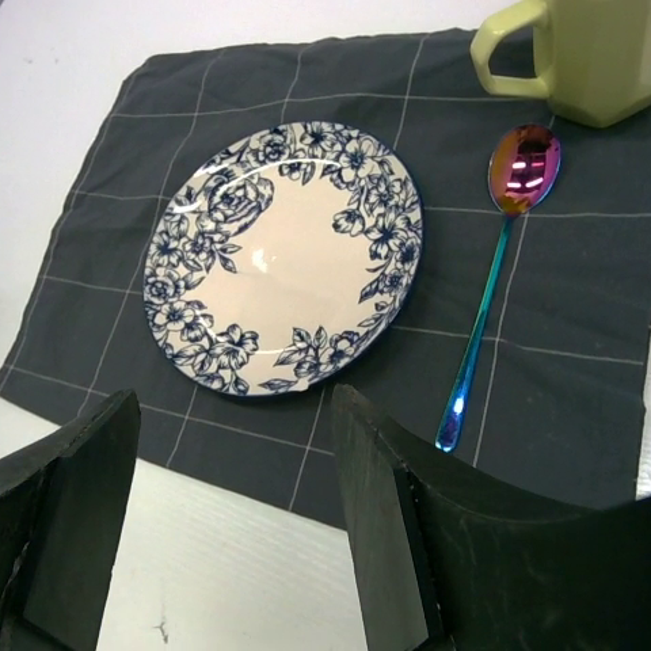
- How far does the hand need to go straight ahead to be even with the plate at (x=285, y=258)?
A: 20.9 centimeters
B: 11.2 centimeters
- A: 20.9 centimeters
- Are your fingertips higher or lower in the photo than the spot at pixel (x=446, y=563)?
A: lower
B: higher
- B: higher
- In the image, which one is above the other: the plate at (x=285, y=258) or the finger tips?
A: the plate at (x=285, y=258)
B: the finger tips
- A: the plate at (x=285, y=258)
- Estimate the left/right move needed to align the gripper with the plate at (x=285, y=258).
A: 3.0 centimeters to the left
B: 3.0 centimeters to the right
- B: 3.0 centimeters to the right
